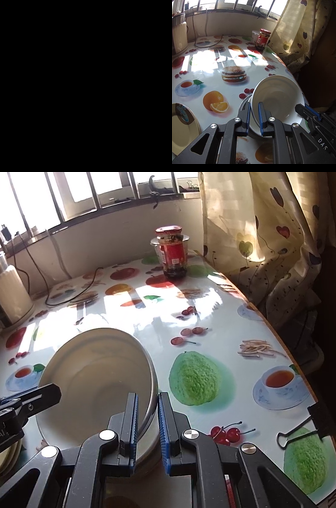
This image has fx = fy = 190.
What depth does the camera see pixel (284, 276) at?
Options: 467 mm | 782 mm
467 mm
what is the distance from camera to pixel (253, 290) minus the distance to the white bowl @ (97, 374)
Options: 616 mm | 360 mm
360 mm
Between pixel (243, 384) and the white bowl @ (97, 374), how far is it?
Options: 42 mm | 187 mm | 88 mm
187 mm
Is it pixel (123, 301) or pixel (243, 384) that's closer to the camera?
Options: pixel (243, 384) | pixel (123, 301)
pixel (243, 384)
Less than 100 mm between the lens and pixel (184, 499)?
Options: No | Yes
No
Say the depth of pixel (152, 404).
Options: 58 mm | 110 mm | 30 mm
110 mm
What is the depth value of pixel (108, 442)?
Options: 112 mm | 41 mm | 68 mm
68 mm
